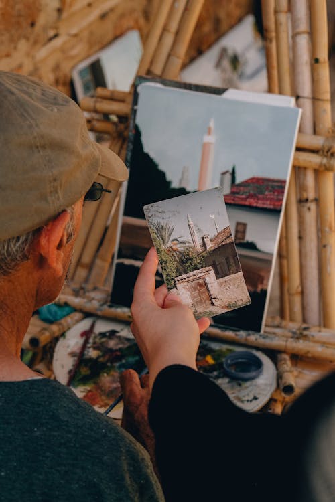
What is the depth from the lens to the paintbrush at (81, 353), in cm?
204.6
